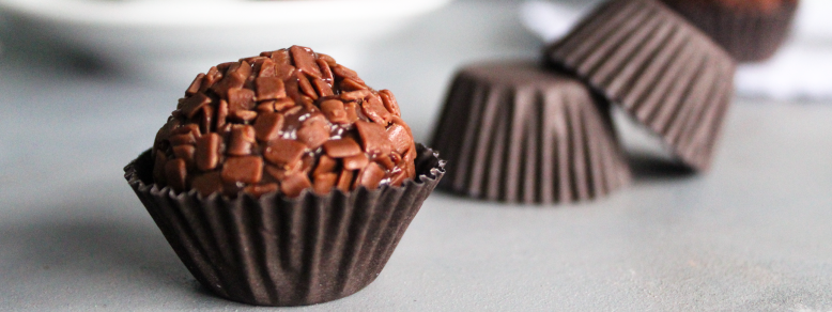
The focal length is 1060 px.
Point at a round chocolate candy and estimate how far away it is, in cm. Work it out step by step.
Location: (283, 129)
Edge pixels: (157, 134), (407, 127)
Apparent size = √((407 - 157)² + (134 - 127)²) = 250 px
Real size ≈ 2.9 cm
Depth = focal length · real size / apparent size = 1060 · 2.9 / 250 = 12.3 cm
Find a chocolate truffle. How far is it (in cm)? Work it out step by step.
Location: (284, 178)
Edge pixels: (128, 181), (441, 176)
Apparent size = √((441 - 128)² + (181 - 176)²) = 313 px
Real size ≈ 3.7 cm
Depth = focal length · real size / apparent size = 1060 · 3.7 / 313 = 12.5 cm
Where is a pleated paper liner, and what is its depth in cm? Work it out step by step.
Location: (284, 235)
Edge pixels: (165, 237), (402, 233)
Apparent size = √((402 - 165)² + (237 - 233)²) = 237 px
Real size ≈ 2.8 cm
Depth = focal length · real size / apparent size = 1060 · 2.8 / 237 = 12.5 cm
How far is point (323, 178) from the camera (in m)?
0.121
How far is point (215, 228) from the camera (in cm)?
12.2
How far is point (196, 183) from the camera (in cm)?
12.0
